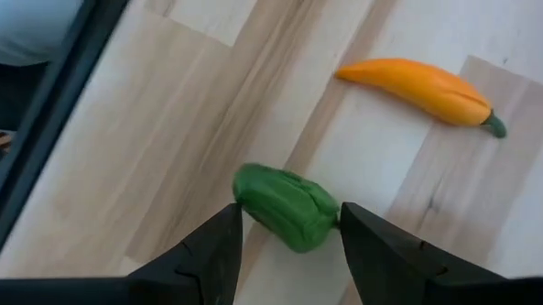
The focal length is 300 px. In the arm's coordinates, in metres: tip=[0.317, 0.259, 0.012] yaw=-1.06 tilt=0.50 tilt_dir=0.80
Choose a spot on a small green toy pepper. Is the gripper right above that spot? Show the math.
Small green toy pepper: at (287, 206)
Spot straight below the gripper: (291, 217)
Gap right in the image ≈ -0.001 m
Gap up in the image ≈ 0.005 m
Image right, in the arm's axes = (cos(yaw), sin(yaw)) = (cos(-1.06), sin(-1.06)) = (0.489, -0.872)
Image up, in the arm's axes = (-sin(yaw), cos(yaw)) = (0.872, 0.489)
Move = gap right · image right + gap up · image up = -0.001 · (0.489, -0.872) + 0.005 · (0.872, 0.489) = (0.004, 0.003) m
Target = tip + move = (0.317, 0.259) + (0.004, 0.003) = (0.321, 0.262) m
Length of the move = √(0.004² + 0.003²) = 0.005 m
Lined up (within 0.02 m)? 0.005 < 0.02, so yes
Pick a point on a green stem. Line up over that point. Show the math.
Green stem: at (494, 125)
Spot straight below the gripper: (291, 217)
Gap right in the image ≈ 0.074 m
Gap up in the image ≈ 0.034 m
Image right, in the arm's axes = (cos(yaw), sin(yaw)) = (cos(-1.06), sin(-1.06)) = (0.489, -0.872)
Image up, in the arm's axes = (-sin(yaw), cos(yaw)) = (0.872, 0.489)
Move = gap right · image right + gap up · image up = 0.074 · (0.489, -0.872) + 0.034 · (0.872, 0.489) = (0.066, -0.048) m
Target = tip + move = (0.317, 0.259) + (0.066, -0.048) = (0.383, 0.211) m
Length of the move = √(0.066² + (-0.048)²) = 0.082 m
Lined up before the move (within 0.02 m)? 0.082 ≥ 0.02, so no
